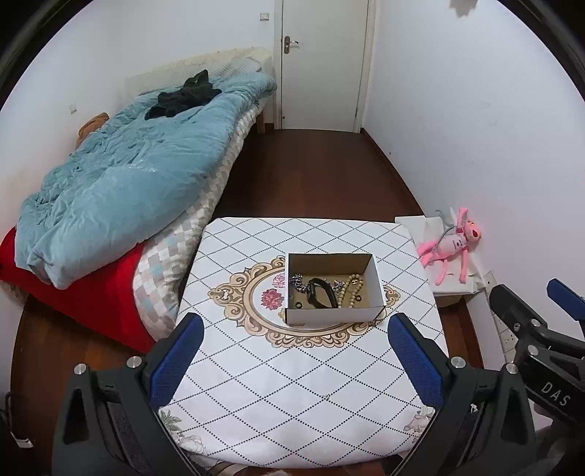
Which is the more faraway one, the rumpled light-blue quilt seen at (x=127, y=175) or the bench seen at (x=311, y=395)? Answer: the rumpled light-blue quilt
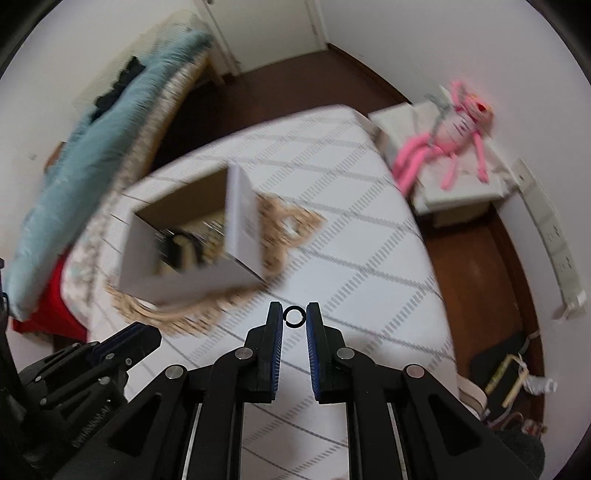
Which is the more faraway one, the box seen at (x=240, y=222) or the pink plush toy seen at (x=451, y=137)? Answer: the pink plush toy
